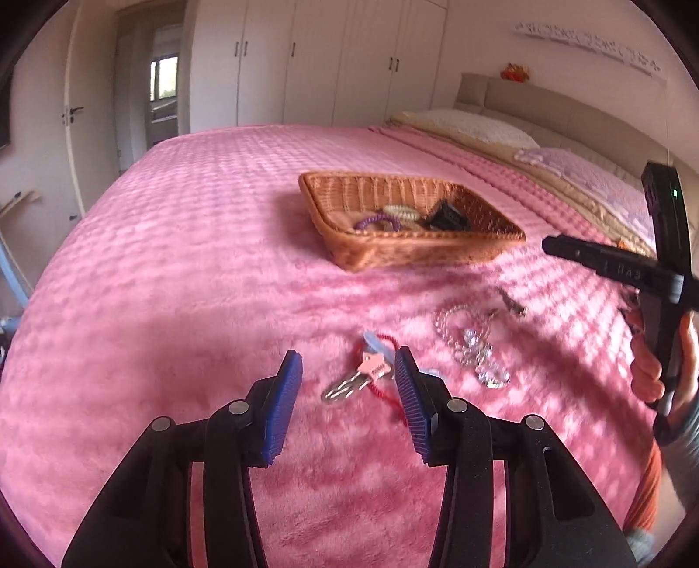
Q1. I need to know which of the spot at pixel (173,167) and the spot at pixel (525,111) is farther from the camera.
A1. Of the pair the spot at pixel (173,167) and the spot at pixel (525,111), the one farther out is the spot at pixel (525,111).

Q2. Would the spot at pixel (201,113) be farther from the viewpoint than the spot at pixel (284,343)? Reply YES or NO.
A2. YES

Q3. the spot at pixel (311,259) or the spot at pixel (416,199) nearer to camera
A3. Depth-wise, of the spot at pixel (311,259) and the spot at pixel (416,199), the nearer is the spot at pixel (311,259).

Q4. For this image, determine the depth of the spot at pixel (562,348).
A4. The spot at pixel (562,348) appears at a camera distance of 0.236 m.

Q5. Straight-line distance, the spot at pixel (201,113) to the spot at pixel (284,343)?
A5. From the spot at pixel (201,113) to the spot at pixel (284,343) it is 2.043 m.

